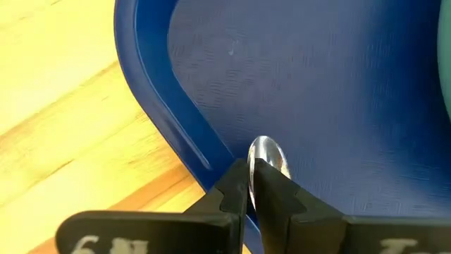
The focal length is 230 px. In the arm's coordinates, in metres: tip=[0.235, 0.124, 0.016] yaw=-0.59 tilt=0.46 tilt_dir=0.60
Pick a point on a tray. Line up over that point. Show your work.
Tray: at (351, 113)
Where the gripper would land: (238, 165)
Gap right in the picture: about 0.071 m
Gap up in the picture: about 0.031 m
Picture right, in the arm's axes = (cos(yaw), sin(yaw)) = (cos(-0.59), sin(-0.59)) = (0.831, -0.556)
Picture up, in the arm's axes = (-sin(yaw), cos(yaw)) = (0.556, 0.831)
Move = gap right * picture right + gap up * picture up = 0.071 * (0.831, -0.556) + 0.031 * (0.556, 0.831) = (0.076, -0.014) m
New position = tip + move = (0.235, 0.124) + (0.076, -0.014) = (0.311, 0.110) m
Distance to move = sqrt(0.076^2 + (-0.014)^2) = 0.077 m
Already lined up (within 0.02 m)? 0.077 >= 0.02, so no
